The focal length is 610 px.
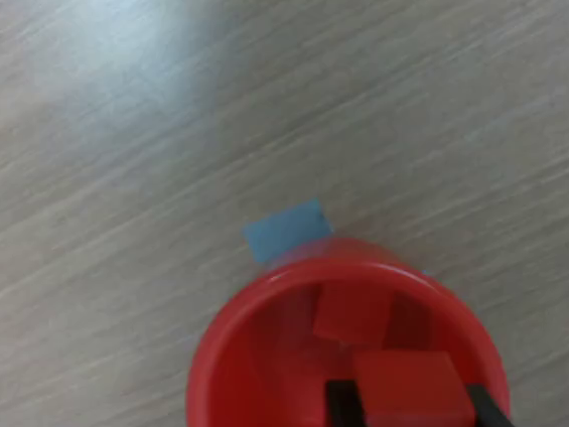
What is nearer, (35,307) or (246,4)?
(246,4)

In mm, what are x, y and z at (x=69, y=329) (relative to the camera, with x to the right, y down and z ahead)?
(-91, 49, 263)

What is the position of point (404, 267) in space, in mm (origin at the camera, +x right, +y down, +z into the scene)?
(34, 15, 175)

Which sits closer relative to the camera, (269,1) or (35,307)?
(269,1)

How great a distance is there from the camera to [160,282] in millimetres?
258

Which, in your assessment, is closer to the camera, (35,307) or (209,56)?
(209,56)

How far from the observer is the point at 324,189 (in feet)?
0.814

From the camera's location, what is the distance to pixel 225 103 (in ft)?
0.802

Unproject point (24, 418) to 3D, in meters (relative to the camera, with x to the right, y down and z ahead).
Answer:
(-0.113, 0.089, 0.271)

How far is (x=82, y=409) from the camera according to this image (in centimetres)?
26.9

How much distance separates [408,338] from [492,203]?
0.063 meters

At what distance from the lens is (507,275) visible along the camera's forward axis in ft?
0.821

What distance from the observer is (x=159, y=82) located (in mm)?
244

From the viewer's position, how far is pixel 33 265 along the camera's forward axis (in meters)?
0.259

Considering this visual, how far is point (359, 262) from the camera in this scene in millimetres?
176

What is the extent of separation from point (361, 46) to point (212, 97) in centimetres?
6.1

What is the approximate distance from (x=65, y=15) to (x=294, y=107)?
96 millimetres

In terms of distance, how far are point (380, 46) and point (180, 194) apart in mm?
98

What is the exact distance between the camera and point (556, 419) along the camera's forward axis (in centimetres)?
25.9

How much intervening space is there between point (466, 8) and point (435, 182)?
0.219 ft
